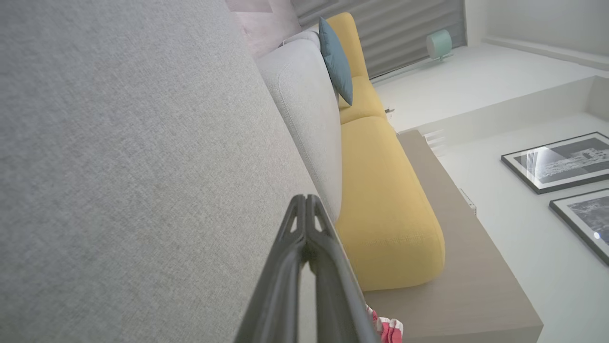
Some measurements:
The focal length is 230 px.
Which sits further from the lens, the spot at 59,249 or the spot at 201,238?
Answer:
The spot at 201,238.
Which sits further from the lens, the spot at 417,108 or the spot at 355,258?
Answer:
The spot at 417,108.
Which sits further from the lens, the spot at 226,46 or the spot at 471,45?
Answer:
The spot at 471,45.
Depth reading at the spot at 390,53? No need to be exact.
Answer:
128 in.
